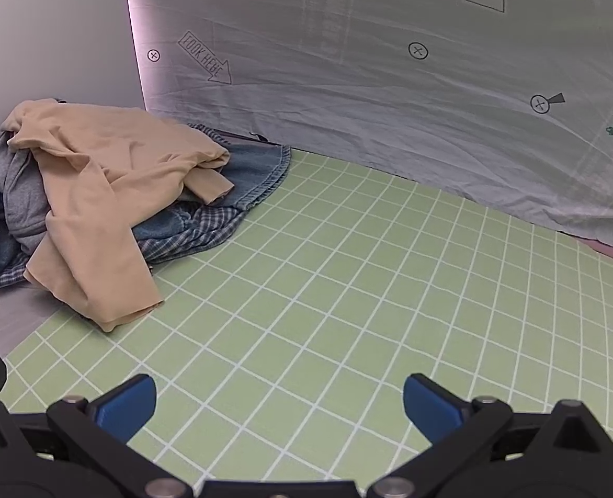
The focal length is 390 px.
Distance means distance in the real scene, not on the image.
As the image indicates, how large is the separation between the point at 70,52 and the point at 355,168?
1.841 ft

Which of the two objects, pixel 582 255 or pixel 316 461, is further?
pixel 582 255

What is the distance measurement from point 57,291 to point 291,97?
1.632ft

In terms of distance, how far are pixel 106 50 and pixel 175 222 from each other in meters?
0.474

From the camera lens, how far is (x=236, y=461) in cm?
25.1

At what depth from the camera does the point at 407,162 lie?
1.943 ft

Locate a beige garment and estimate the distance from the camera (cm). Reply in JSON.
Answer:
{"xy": [102, 190], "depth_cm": 37.7}

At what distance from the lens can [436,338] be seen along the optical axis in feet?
1.138

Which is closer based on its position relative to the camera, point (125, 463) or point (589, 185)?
point (125, 463)

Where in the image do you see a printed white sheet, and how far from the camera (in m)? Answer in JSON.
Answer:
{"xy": [405, 74], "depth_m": 0.531}

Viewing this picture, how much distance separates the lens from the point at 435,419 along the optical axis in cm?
10.0

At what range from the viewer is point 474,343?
341 mm

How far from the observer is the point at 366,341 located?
1.132ft

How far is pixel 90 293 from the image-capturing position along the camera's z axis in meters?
0.321

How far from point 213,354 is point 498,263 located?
34.5cm

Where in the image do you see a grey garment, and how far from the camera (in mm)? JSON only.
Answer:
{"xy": [18, 200], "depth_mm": 385}

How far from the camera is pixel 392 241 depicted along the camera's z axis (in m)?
0.464

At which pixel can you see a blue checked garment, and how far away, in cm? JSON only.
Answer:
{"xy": [196, 230], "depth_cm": 43.9}

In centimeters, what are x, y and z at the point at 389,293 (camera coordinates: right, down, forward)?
(8.6, 4.5, 39.4)

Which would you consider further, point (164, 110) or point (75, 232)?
point (164, 110)

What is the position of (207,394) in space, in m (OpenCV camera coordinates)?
(-0.080, 0.119, 0.296)
